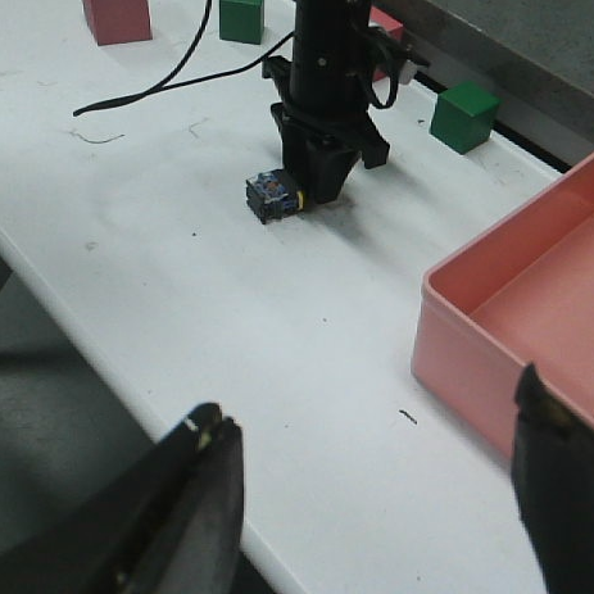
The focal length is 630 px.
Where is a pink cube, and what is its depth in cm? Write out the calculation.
Pixel: (116, 7)
Edges: (84, 12), (147, 5)
Span in pixels = √((147 − 84)² + (12 − 5)²) = 63 px
True span ≈ 6.5 cm
Distance from the camera = focal length × true span / span in pixels = 630 × 6.5 / 63 = 65.0 cm
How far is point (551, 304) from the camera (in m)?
0.536
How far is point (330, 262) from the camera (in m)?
0.541
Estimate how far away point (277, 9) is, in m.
0.818
